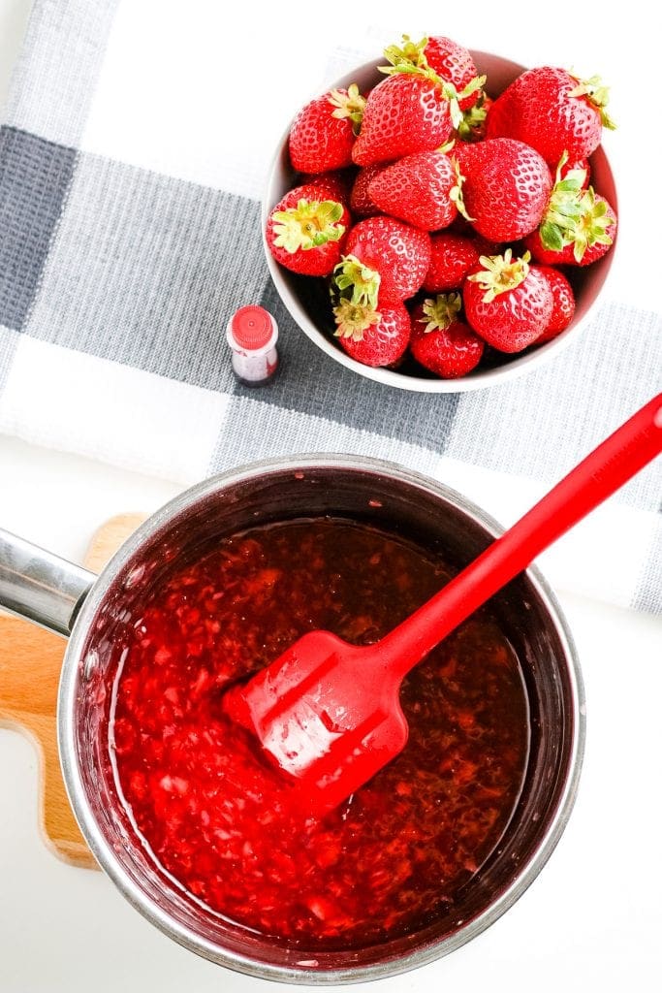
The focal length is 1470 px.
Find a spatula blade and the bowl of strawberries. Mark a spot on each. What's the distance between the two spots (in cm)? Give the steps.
Spatula blade: pixel (325, 716), depth ≈ 59.2 cm
Bowl of strawberries: pixel (442, 214), depth ≈ 61.7 cm
Gap in the image plane ≈ 21.2 cm
Depth gap = 61.7 - 59.2 = 2.5 cm
Straight-line distance = √(gap in the image plane² + depth gap²) = √(21.2² + 2.5²) = 21.3 cm
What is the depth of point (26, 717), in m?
0.670
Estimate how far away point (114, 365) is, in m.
0.700
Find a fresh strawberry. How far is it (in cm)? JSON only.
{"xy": [551, 113], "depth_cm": 61.5}
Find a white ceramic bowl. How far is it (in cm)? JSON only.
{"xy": [414, 376], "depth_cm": 65.9}
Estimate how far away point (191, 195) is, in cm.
70.4
